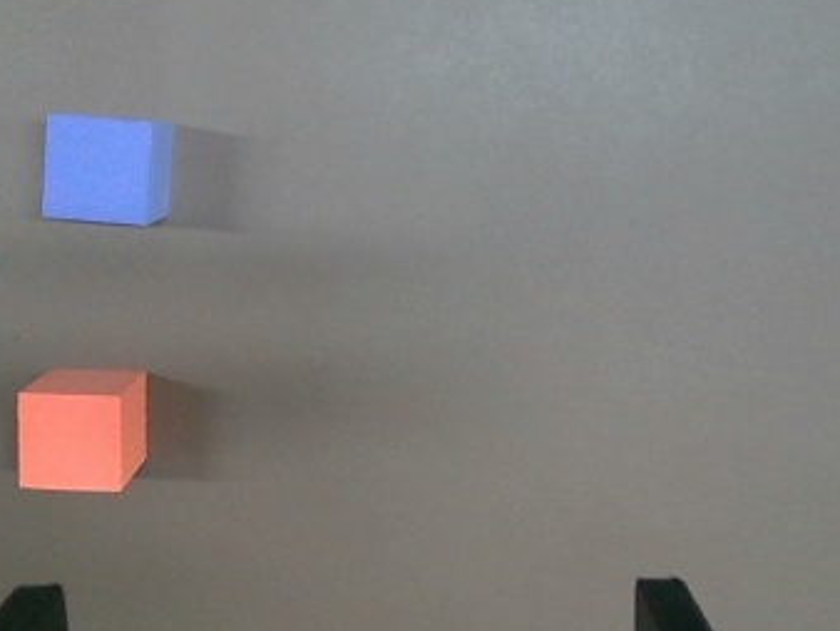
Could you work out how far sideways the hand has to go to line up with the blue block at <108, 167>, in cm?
left 16.3 cm
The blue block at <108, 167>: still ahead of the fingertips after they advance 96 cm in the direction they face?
no
